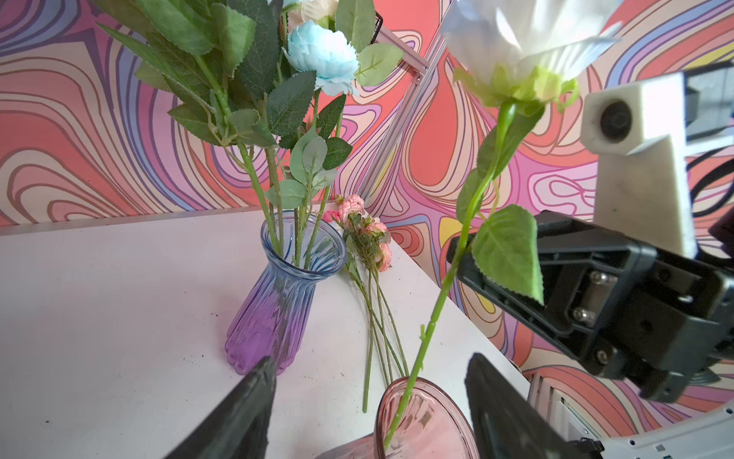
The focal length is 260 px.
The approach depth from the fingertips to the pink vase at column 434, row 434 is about 0.066 metres.
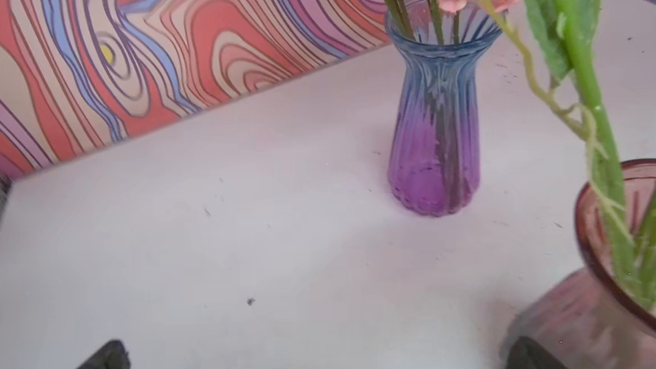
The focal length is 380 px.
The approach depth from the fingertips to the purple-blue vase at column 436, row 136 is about 0.280 metres.
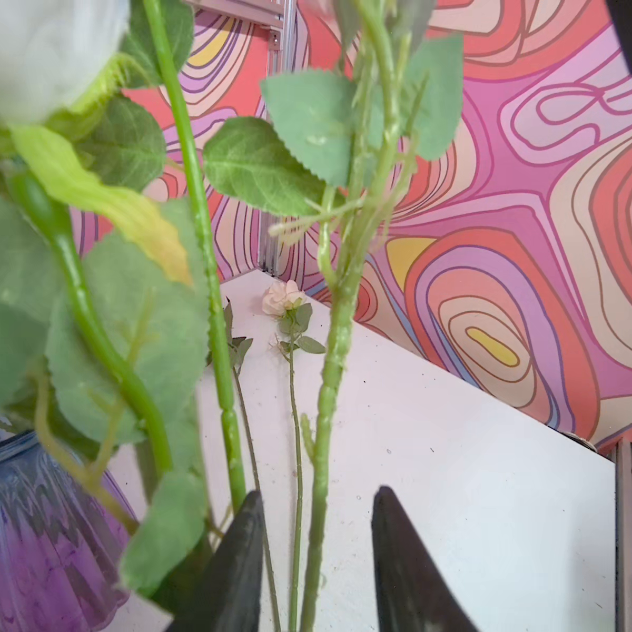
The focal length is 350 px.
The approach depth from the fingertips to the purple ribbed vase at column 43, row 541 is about 0.078 metres.
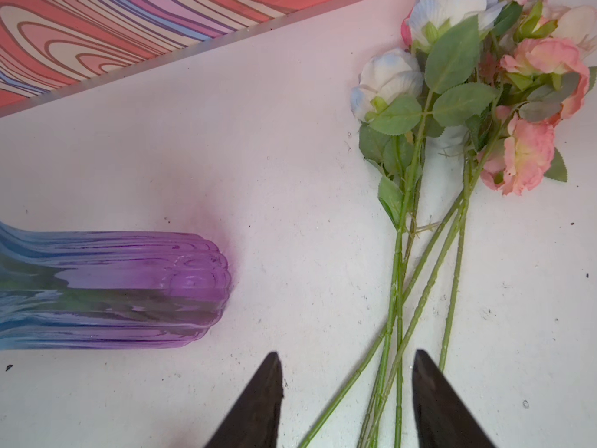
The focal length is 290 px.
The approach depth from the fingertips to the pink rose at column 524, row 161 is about 0.172 metres.
